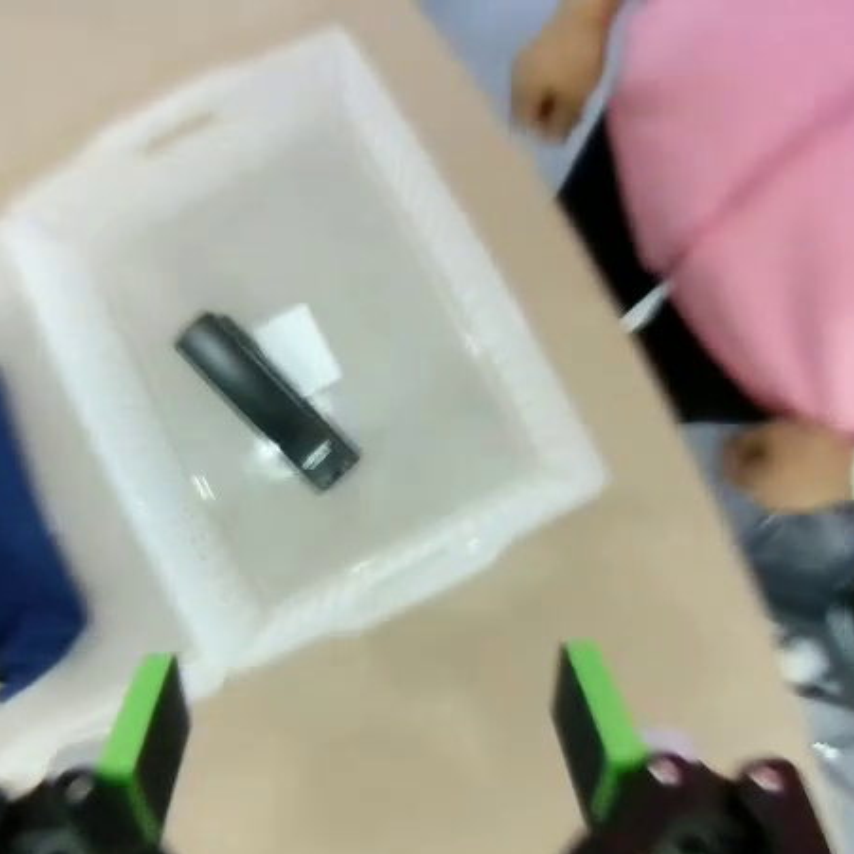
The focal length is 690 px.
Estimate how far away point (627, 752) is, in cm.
9.7
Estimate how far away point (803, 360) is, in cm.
35.9
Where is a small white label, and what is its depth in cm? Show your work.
Pixel: (290, 336)
Edge pixels: (276, 315), (320, 390)
Size in the image = √((320 − 276)² + (390 − 315)²) = 87 px
True size ≈ 5.3 cm
Distance from the camera = focal length × true size ÷ size in the image = 690 × 5.3 ÷ 87 = 42.0 cm
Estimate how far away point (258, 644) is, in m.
0.341
